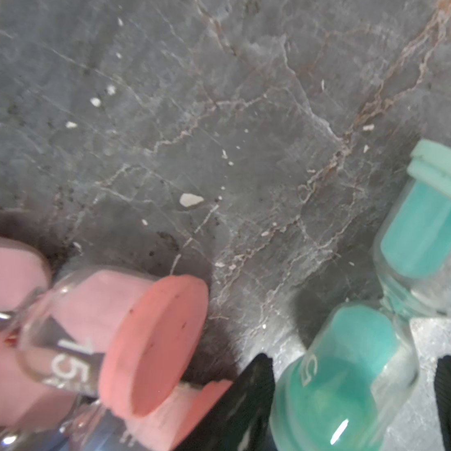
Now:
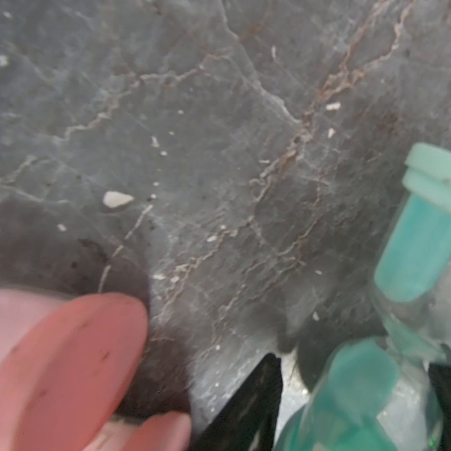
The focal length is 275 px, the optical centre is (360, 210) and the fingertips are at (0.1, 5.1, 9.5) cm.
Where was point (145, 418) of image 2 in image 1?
[204, 384]
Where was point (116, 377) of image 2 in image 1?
[187, 344]
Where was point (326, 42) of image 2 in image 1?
[365, 77]
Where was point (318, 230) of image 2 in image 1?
[352, 228]
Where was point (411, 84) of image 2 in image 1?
[432, 110]
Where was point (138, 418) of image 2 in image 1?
[199, 384]
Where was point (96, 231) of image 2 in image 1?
[172, 226]
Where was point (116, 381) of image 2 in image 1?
[187, 348]
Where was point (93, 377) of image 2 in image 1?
[176, 340]
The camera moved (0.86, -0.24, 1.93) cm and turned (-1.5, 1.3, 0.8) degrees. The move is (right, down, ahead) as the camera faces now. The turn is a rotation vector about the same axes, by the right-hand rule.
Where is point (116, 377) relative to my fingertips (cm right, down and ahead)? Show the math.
Match in image 1: (187, 344)
Lens distortion: small
Without the rotation = (187, 344) rotated by (1.5, -1.3, -0.8) degrees = (182, 340)
Shift in x = 182 - 116 = 66 px
Pixels from centre = 182 - 360 = -178 px
Depth = (focal length * move right - pixels from centre * move ahead) / shift = (275 * 0.86 - (-178) * 1.93) / 66 = (236.5 - (-343.54)) / 66 = 580.04 / 66 = 8.8 cm
Right of the camera: about -7.8 cm
Down from the camera: about 5.0 cm
Offset = (right, down, depth) - fingertips = (-7.8, 5.0, 8.8) - (0.1, 5.1, 9.5) = (-7.9, -0.1, -0.7) cm
Between the fingers? no
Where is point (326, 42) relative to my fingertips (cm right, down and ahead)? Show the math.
Match in image 1: (365, 77)
Lens distortion: small
Without the rotation = (365, 77) rotated by (1.5, -1.3, -0.8) degrees = (357, 68)
Shift in x = 357 - 326 = 31 px
Pixels from centre = 357 - 360 = -3 px
Depth = (focal length * move right - pixels from centre * move ahead) / shift = (275 * 0.86 - (-3) * 1.93) / 31 = (236.5 - (-5.79)) / 31 = 242.29 / 31 = 7.8 cm
Right of the camera: about -1.0 cm
Down from the camera: about -4.5 cm
Offset = (right, down, depth) - fingertips = (-1.0, -4.5, 7.8) - (0.1, 5.1, 9.5) = (-1.1, -9.6, -1.7) cm
Between the fingers? no
